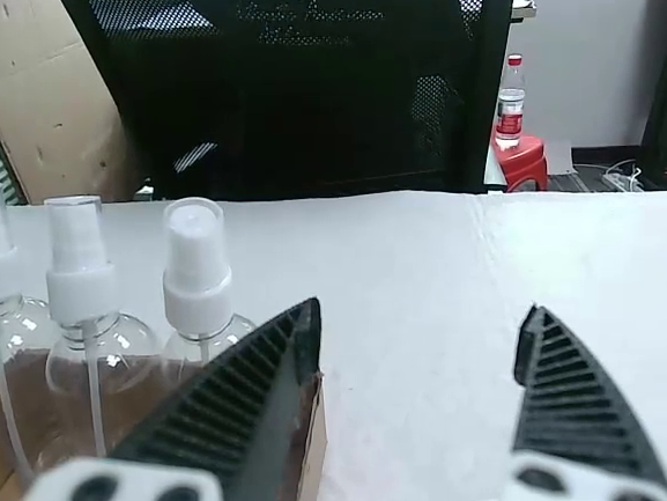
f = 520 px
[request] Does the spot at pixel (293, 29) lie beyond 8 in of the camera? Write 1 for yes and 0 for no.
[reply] 1
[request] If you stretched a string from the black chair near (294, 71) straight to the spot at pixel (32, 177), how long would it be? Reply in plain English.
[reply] Around 34.1 in, point to point.
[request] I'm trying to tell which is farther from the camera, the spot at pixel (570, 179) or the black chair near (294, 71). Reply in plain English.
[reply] The spot at pixel (570, 179) is further away.
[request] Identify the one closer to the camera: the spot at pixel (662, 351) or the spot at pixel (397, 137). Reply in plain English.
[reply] Should be the spot at pixel (662, 351).
